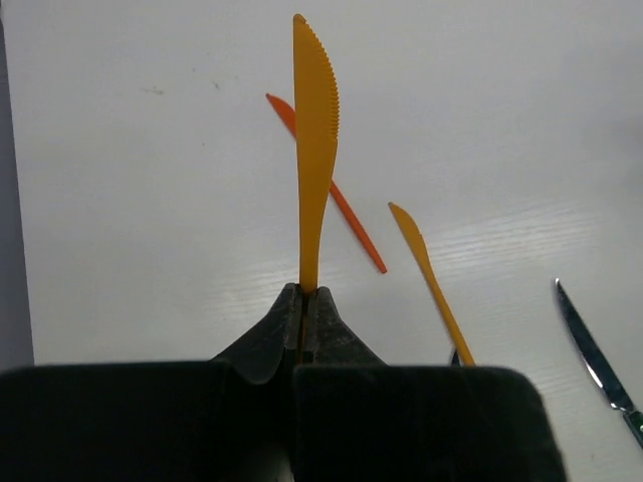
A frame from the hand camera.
1. From the camera, how far is the surface at 274,18?
14 inches
2. How much distance separates the camera from the surface at 171,242?
13 inches
3. Estimate depth: the surface at 259,232.
13 inches
4. By how much does the camera's distance to the surface at 394,35 exceed its distance to the surface at 340,388?
13 inches
5. How far is the surface at 340,388 from the surface at 171,242?
13 inches
6. Roughly how far is the surface at 274,18 from the surface at 179,96 in the actual scene?
5 inches
7. what depth is the surface at 179,96 at
14 inches
